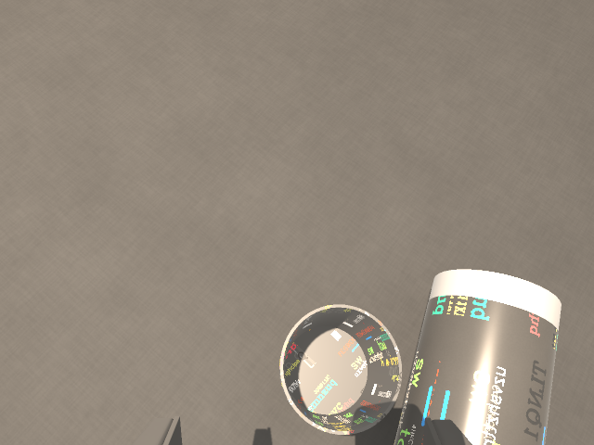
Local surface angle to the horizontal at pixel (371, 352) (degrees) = 83
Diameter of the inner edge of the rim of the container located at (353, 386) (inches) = 2.2
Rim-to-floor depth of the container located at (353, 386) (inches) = 1.9
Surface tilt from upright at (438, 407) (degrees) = 38
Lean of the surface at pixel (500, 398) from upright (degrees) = 84
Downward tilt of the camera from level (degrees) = 69
